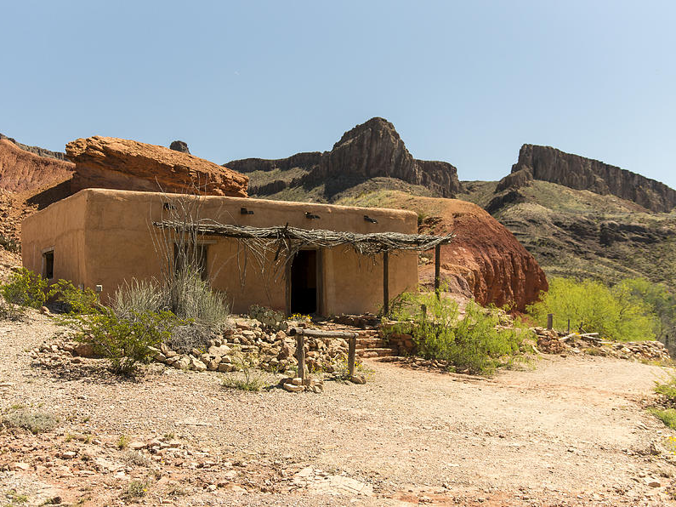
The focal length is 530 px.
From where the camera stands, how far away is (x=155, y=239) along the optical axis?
11312mm

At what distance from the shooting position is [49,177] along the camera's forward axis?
4294 cm

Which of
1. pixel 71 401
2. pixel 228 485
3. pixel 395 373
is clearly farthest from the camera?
pixel 395 373

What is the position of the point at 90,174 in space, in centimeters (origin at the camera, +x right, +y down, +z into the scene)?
(-1046, -333, 2206)

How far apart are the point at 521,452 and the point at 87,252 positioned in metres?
8.90

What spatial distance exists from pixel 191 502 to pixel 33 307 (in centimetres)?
740

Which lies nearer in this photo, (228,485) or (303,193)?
(228,485)

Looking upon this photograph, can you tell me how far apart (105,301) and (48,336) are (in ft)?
9.02

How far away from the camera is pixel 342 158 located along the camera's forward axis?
5153 cm

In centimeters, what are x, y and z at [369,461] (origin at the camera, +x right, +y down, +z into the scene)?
(28, 184, 469)

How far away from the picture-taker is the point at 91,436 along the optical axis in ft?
15.5

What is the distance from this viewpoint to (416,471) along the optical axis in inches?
178

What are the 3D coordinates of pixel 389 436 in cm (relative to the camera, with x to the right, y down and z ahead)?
(53, 189, 546)

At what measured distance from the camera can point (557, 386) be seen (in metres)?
9.59

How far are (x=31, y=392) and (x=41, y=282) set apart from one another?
4166 millimetres

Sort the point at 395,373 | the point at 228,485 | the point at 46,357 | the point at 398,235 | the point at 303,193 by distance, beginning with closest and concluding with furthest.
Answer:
the point at 228,485 → the point at 46,357 → the point at 395,373 → the point at 398,235 → the point at 303,193

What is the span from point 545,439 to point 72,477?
15.6ft

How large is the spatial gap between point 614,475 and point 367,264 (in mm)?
9373

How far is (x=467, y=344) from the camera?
1104cm

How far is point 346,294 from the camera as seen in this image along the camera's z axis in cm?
1364

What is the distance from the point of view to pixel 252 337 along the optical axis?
9104 mm

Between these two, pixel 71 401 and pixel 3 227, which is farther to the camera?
pixel 3 227
